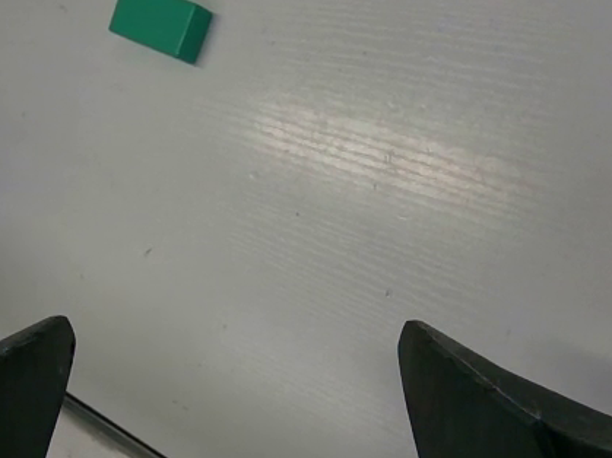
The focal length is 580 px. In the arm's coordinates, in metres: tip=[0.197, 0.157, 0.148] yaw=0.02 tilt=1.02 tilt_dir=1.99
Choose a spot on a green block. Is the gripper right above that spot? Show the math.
Green block: pixel (165, 22)
Spot straight below the gripper: (400, 308)
Gap right in the picture: about -0.123 m
Gap up in the picture: about 0.153 m
Picture right, in the arm's axes = (cos(yaw), sin(yaw)) = (cos(0.02), sin(0.02)) = (1.000, 0.020)
Picture up, in the arm's axes = (-sin(yaw), cos(yaw)) = (-0.020, 1.000)
Move = gap right * picture right + gap up * picture up = -0.123 * (1.000, 0.020) + 0.153 * (-0.020, 1.000) = (-0.126, 0.151) m
Target = tip + move = (0.197, 0.157) + (-0.126, 0.151) = (0.071, 0.308) m
Length of the move = sqrt((-0.126)^2 + 0.151^2) = 0.197 m
Lined up (within 0.02 m)? 0.197 >= 0.02, so no
